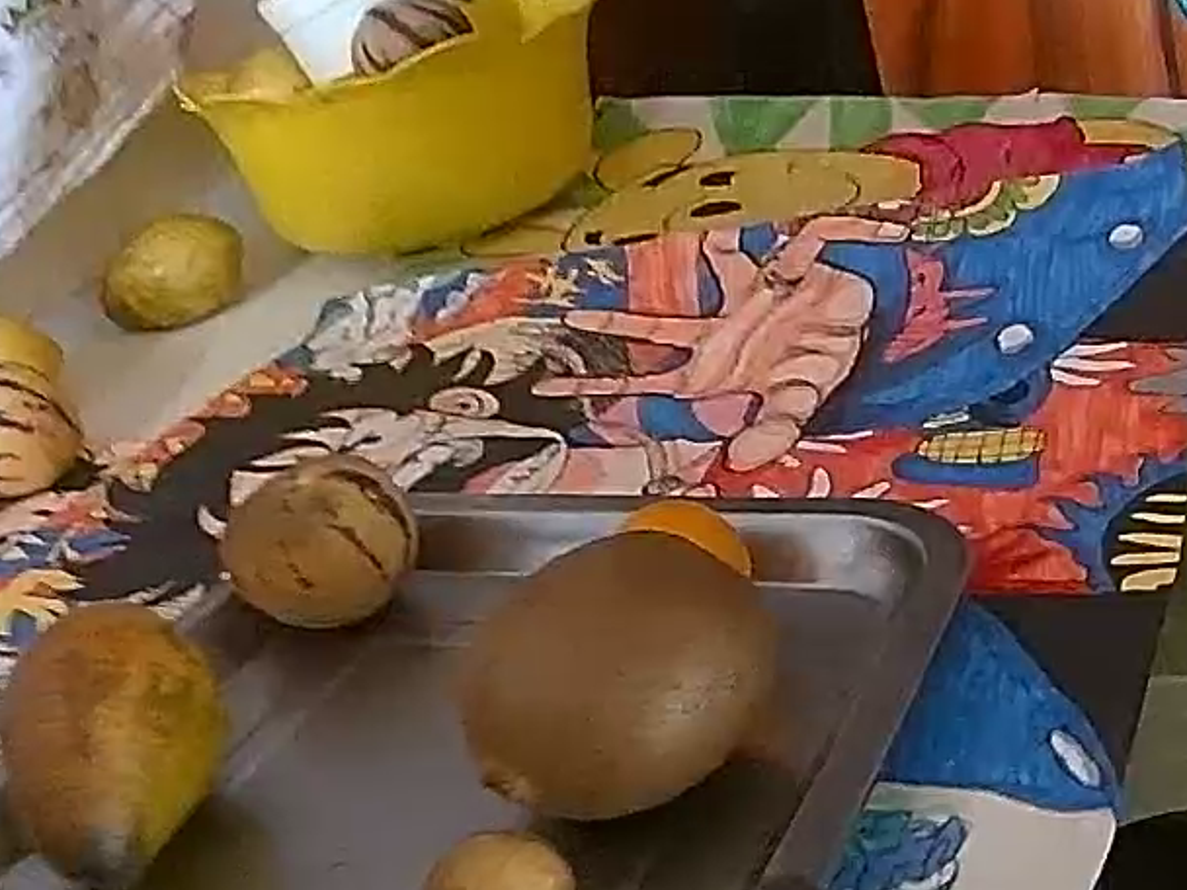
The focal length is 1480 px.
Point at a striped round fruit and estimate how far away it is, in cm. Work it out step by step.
Position in the image: (321, 539)
Edges: (270, 619), (371, 467)
Span in pixels = √((371 - 270)² + (619 - 467)²) = 182 px
True span ≈ 4.7 cm
Depth = focal length × true span / span in pixels = 1480 × 4.7 / 182 = 38.2 cm
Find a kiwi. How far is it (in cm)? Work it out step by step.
Position in the image: (615, 678)
Edges: (473, 753), (762, 598)
Span in pixels = √((762 - 473)² + (753 - 598)²) = 328 px
True span ≈ 6.2 cm
Depth = focal length × true span / span in pixels = 1480 × 6.2 / 328 = 28.0 cm
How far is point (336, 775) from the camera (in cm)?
32.9
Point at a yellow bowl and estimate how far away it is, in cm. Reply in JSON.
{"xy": [410, 141], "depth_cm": 61.5}
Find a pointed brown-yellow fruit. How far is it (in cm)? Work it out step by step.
Position in the image: (108, 736)
Edges: (21, 842), (189, 636)
Span in pixels = √((189 - 21)² + (842 - 636)²) = 266 px
True span ≈ 5.7 cm
Depth = focal length × true span / span in pixels = 1480 × 5.7 / 266 = 31.7 cm
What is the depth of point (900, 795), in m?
0.261
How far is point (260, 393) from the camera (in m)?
0.570
